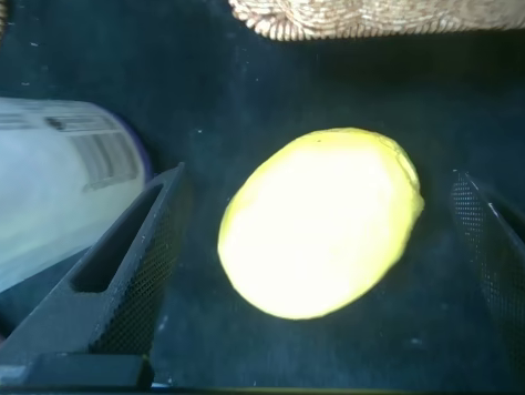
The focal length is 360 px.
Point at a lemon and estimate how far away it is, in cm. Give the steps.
Position in the image: (319, 221)
Edge pixels: (262, 163), (379, 280)
Span in the image = √((379 − 262)² + (280 − 163)²) = 165 px
Real span ≈ 5.8 cm
Depth = focal length × real span / span in the image = 360 × 5.8 / 165 = 12.7 cm
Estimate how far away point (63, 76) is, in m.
0.166
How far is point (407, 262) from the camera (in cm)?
16.8
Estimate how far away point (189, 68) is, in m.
0.158
